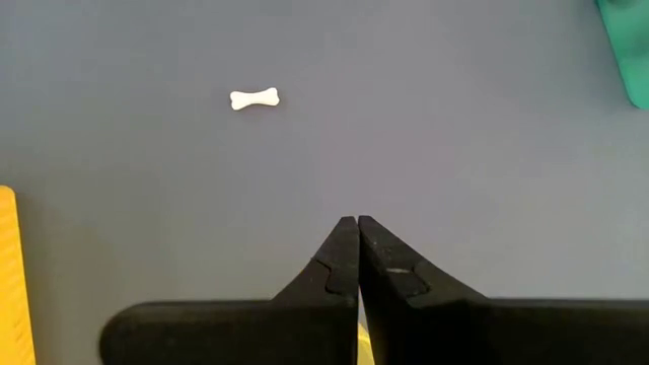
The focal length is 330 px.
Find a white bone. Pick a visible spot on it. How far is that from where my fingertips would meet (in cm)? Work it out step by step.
Where the fingertips would meet: at (355, 239), depth ≈ 10.9 cm
White bone: at (265, 97), depth ≈ 17.8 cm
Forward = object depth - fingertip depth = 17.8 - 10.9 = 6.9 cm
Right of the fingertips ≈ -4.2 cm
Down from the fingertips ≈ -6.4 cm
Distance = √(forward² + right² + down²) = √(6.9² + (-4.2)² + (-6.4)²) = 10.3 cm
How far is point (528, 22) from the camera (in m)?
0.213
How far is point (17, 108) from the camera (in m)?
0.156
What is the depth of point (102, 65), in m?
0.162
